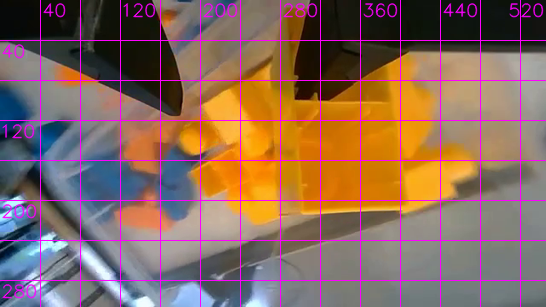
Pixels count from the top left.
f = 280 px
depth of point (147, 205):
35.5 cm
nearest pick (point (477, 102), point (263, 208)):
Point (477, 102)
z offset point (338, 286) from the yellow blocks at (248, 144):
12.4 cm
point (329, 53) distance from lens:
6.6 cm
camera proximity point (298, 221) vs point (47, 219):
Point (298, 221)
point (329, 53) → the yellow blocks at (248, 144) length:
15.1 cm
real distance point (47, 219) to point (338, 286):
51.9 cm
